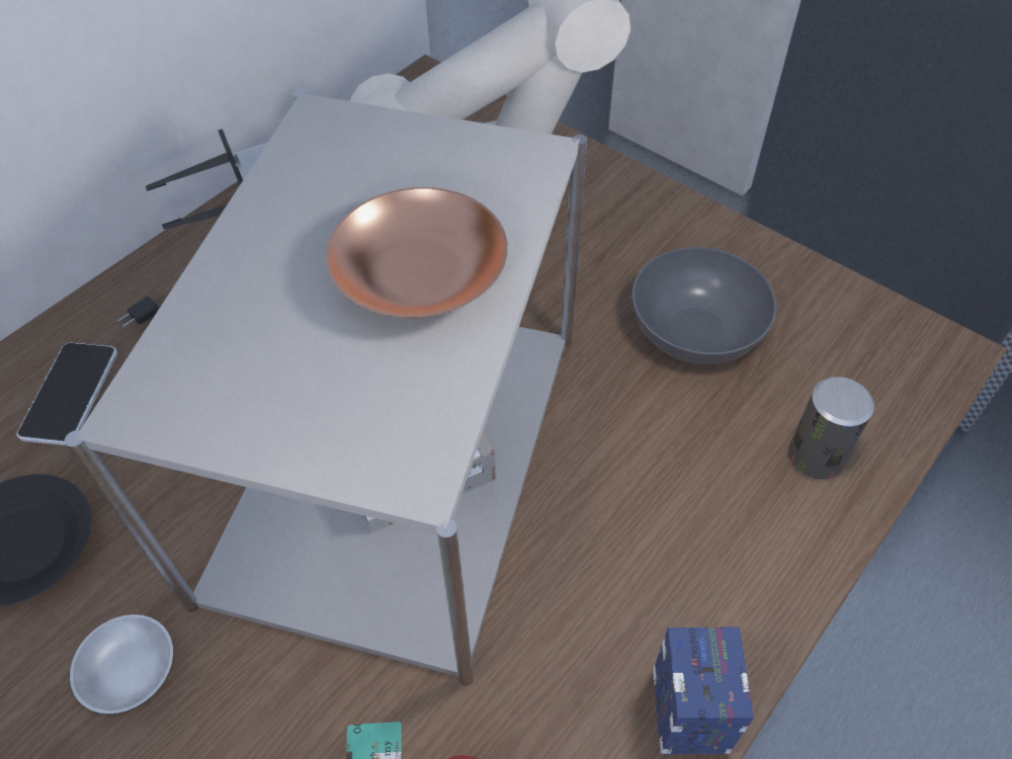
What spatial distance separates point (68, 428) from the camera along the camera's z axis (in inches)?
44.44

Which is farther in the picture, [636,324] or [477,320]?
[636,324]

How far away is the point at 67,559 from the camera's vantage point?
1.016 m

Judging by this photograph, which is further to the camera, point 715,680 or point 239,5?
point 239,5

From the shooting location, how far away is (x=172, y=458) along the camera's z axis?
720 mm

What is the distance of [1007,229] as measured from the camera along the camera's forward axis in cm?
227.0

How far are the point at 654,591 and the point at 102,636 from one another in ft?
1.928

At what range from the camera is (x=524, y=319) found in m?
1.237

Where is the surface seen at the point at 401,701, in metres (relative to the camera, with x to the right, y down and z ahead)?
(-0.106, 0.327, 0.935)

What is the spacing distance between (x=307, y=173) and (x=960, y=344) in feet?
2.817

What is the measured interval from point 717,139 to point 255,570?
170.6 centimetres

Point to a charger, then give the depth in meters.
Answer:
(140, 311), 1.231 meters

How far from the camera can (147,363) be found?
777mm

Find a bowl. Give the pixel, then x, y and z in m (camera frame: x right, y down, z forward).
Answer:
(121,664), at (-0.401, 0.297, 0.956)

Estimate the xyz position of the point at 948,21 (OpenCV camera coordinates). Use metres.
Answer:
(1.352, -1.095, 2.809)

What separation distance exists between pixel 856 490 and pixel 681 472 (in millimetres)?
203

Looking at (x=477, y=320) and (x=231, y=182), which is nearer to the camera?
(x=477, y=320)

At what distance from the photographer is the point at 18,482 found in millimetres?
1072

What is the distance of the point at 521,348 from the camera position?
3.910 feet
